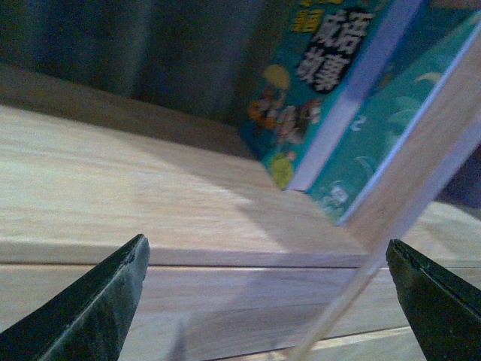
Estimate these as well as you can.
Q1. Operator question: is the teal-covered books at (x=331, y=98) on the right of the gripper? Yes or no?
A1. Yes.

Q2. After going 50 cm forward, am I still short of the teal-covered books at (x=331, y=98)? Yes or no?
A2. No.

